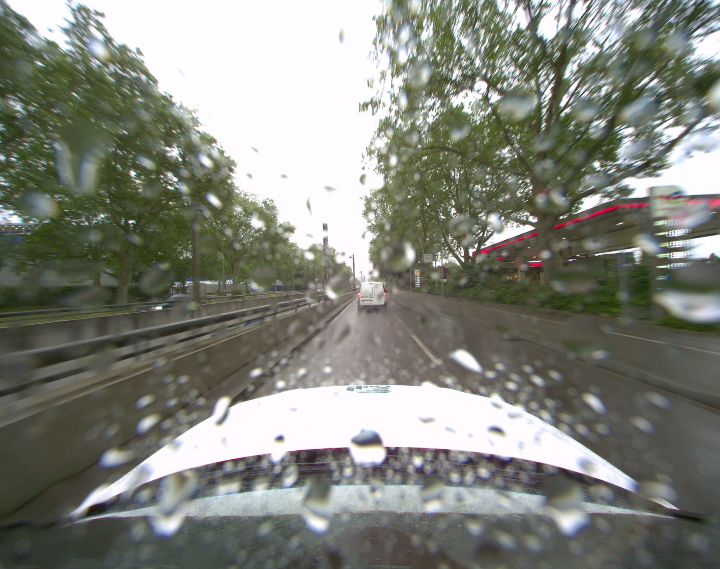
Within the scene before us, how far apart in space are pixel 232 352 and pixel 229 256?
59.2 meters

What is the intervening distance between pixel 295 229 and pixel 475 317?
41.1 meters

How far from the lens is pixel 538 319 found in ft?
32.1

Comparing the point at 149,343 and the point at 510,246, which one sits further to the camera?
the point at 510,246

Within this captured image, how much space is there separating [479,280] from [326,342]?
20049mm

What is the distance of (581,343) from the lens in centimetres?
613

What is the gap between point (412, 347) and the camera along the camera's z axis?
6747 mm

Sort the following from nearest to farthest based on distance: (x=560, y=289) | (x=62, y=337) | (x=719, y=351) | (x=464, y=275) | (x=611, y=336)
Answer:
1. (x=719, y=351)
2. (x=611, y=336)
3. (x=62, y=337)
4. (x=560, y=289)
5. (x=464, y=275)

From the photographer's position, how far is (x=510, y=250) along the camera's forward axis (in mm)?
32282

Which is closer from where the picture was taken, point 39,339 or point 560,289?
point 39,339

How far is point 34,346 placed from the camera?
8.07 m

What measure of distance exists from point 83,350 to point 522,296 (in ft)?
63.3

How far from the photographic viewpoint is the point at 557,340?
647 centimetres

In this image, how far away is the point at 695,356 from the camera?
4743mm

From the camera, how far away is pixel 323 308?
1300 centimetres

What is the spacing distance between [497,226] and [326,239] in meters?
23.9

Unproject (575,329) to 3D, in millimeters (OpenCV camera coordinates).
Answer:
(5987, 1306, 7662)

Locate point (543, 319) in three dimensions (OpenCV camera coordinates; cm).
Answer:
(640, 129, 966)

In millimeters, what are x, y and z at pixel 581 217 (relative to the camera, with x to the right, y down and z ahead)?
(14343, -4242, 17844)

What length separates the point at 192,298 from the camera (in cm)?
1556

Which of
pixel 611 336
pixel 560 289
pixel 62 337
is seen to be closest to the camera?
pixel 611 336

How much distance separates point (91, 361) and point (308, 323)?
786 centimetres

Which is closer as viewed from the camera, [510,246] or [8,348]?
[8,348]
